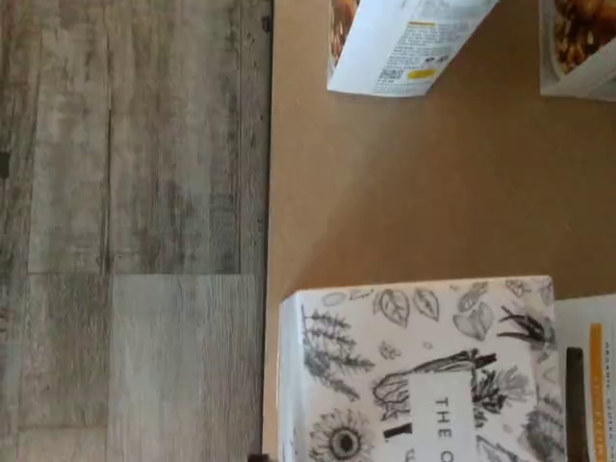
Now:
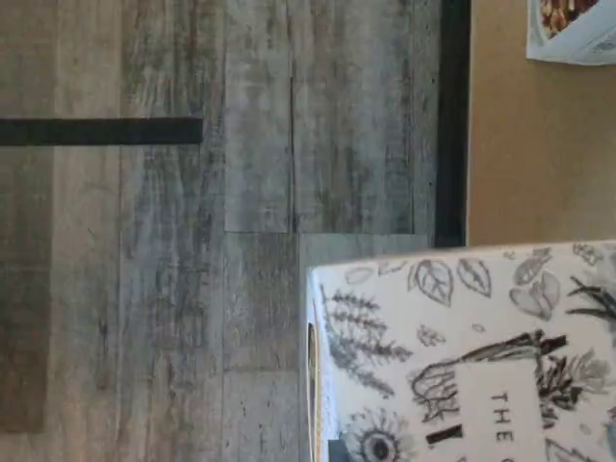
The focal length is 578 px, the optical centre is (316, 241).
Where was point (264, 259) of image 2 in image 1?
[71, 302]
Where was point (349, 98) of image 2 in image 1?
[173, 132]
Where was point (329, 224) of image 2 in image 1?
[147, 264]
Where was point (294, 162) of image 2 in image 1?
[109, 197]
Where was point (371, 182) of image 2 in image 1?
[194, 219]
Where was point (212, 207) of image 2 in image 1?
[15, 246]
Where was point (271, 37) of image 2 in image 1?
[90, 69]
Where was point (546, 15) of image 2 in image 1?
[330, 42]
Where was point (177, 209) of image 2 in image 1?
out of view
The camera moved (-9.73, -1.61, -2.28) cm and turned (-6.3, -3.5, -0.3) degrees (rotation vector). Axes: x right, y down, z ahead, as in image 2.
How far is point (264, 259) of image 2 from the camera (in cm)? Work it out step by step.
In image 1: (71, 302)
Lens distortion: small
With the camera's turn undone = (71, 302) rotated by (6.3, 3.5, 0.3) degrees = (113, 236)
Disparity in x = 113 - 264 = -151 px
Pixels from centre = 113 - 316 = -203 px
Depth = (focal length × move right - pixels from centre × move ahead) / disparity = (578 × (-9.73) - (-203) × (-2.28)) / (-151) = (-5623.94 - 462.84) / (-151) = -6086.78 / (-151) = 40.3 cm
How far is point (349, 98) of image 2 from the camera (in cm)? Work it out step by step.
In image 1: (173, 132)
Lens distortion: small
With the camera's turn undone = (173, 132) rotated by (6.3, 3.5, 0.3) degrees = (207, 66)
Disparity in x = 207 - 349 = -142 px
Pixels from centre = 207 - 316 = -109 px
Depth = (focal length × move right - pixels from centre × move ahead) / disparity = (578 × (-9.73) - (-109) × (-2.28)) / (-142) = (-5623.94 - 248.52) / (-142) = -5872.46 / (-142) = 41.4 cm
